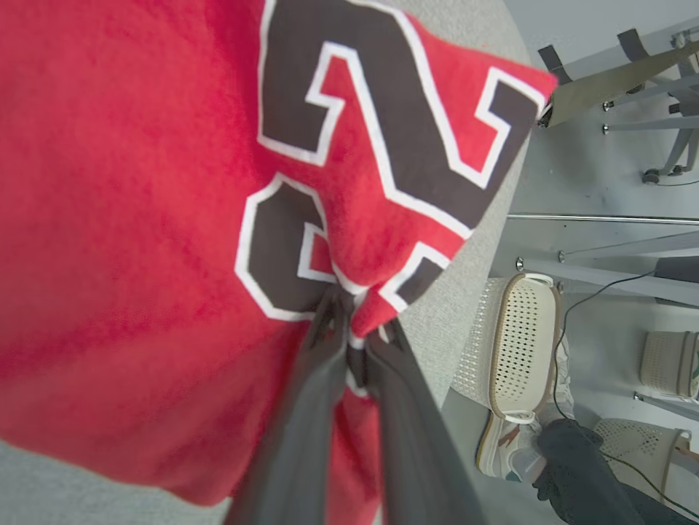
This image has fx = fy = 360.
Query: what is distance between the spot at (x=6, y=483) and the spot at (x=603, y=48)
1: 0.170m
2: 0.084m
3: 0.344m
4: 0.695m
Result: 4
Query: Can you tell how far the spot at (x=443, y=28) is from the camera?
1: 0.145m
2: 0.086m
3: 0.244m
4: 0.409m
Result: 3
Query: Of the spot at (x=6, y=483) and the spot at (x=603, y=48), which lies nearer to the camera?
1: the spot at (x=603, y=48)
2: the spot at (x=6, y=483)
Result: 2
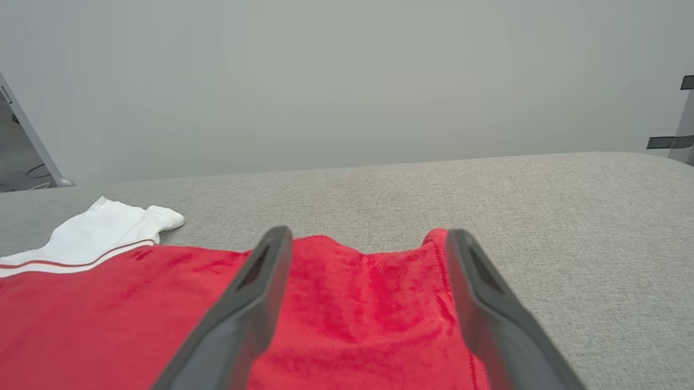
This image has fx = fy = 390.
Query: what is distance between the garment at (x=341, y=340) and the spot at (x=67, y=288)
1: 0.241m
2: 0.112m
Result: 1
Query: Can you tell how far the garment at (x=341, y=340) is from the camera?
1: 0.118m
2: 0.082m
3: 0.242m
4: 0.169m
Result: 3
Query: Of the spot at (x=67, y=288) and the spot at (x=362, y=44), which lies nearer to the camera?
1: the spot at (x=67, y=288)
2: the spot at (x=362, y=44)
Result: 1
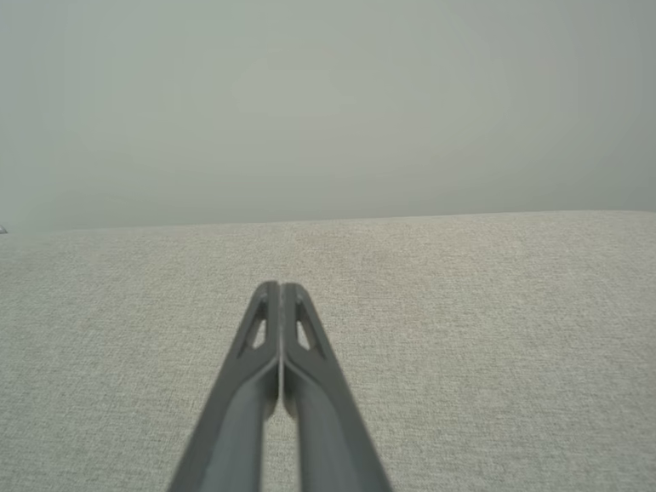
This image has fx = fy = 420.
Query: what is distance between the spot at (x=630, y=200) and the spot at (x=207, y=321)
1: 1.141m
2: 0.316m
3: 0.600m
Result: 3
Query: Can you tell how far the spot at (x=561, y=407) is from the camera?
1: 0.237m
2: 0.556m
3: 0.853m
4: 0.363m
Result: 1
Query: Of the spot at (x=467, y=186) and the spot at (x=207, y=321), which lies nearer to the camera?
1: the spot at (x=467, y=186)
2: the spot at (x=207, y=321)
Result: 2
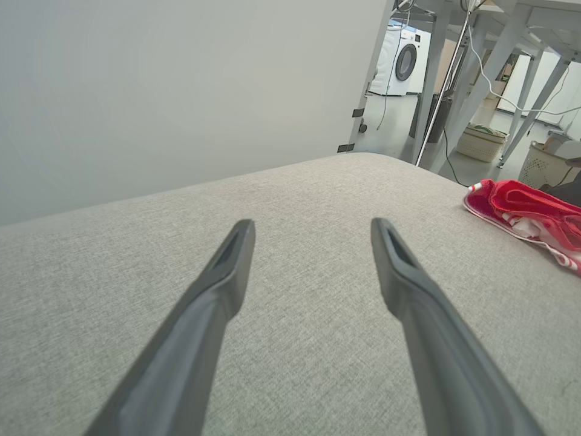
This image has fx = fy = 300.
Query: what is distance between the folded red jersey at (x=557, y=226) and the spot at (x=554, y=347)
1: 0.166m
2: 0.086m
Result: 1
Query: Can you tell how far the spot at (x=360, y=359) is from the camera?
1: 0.291m
2: 0.499m
3: 0.169m
Result: 3
Query: Of the spot at (x=509, y=406) and the folded red jersey at (x=557, y=226), which lies nearer to the camera?
1: the folded red jersey at (x=557, y=226)
2: the spot at (x=509, y=406)
Result: 2
